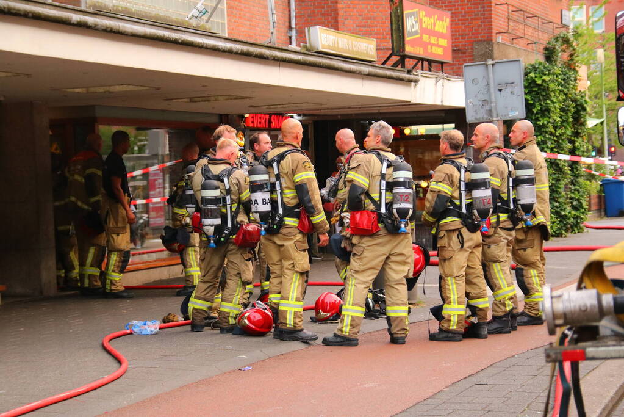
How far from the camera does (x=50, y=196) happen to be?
11.9 meters

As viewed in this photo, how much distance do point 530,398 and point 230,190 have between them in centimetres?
384

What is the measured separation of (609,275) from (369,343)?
5846 mm

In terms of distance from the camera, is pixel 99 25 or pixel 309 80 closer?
pixel 99 25

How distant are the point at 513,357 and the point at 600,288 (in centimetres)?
425

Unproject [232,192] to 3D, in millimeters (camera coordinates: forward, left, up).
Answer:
(8539, 795, 158)

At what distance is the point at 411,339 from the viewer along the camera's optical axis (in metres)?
8.39

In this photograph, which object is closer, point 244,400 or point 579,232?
point 244,400

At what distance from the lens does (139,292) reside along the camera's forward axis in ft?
40.8

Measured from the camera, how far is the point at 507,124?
19.3 metres

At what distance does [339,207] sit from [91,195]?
161 inches

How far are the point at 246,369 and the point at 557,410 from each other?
317 centimetres

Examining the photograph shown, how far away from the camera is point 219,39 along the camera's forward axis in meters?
9.52

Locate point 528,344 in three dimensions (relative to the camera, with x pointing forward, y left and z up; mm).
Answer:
(7941, -2003, -1258)

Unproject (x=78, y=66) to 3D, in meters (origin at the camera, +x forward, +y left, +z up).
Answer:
(8.27, 2.25, 1.37)

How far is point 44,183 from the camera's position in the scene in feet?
38.9

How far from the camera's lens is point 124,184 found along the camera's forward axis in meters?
11.8

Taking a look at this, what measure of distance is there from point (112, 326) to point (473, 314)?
385 cm

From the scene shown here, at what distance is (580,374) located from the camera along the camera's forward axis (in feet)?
20.9

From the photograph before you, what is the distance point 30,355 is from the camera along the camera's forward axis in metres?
7.87

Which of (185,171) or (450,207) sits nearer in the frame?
(450,207)

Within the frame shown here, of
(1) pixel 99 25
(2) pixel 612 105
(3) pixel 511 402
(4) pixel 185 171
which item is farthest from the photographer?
(2) pixel 612 105

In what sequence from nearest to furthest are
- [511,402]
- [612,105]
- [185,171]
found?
[511,402]
[185,171]
[612,105]
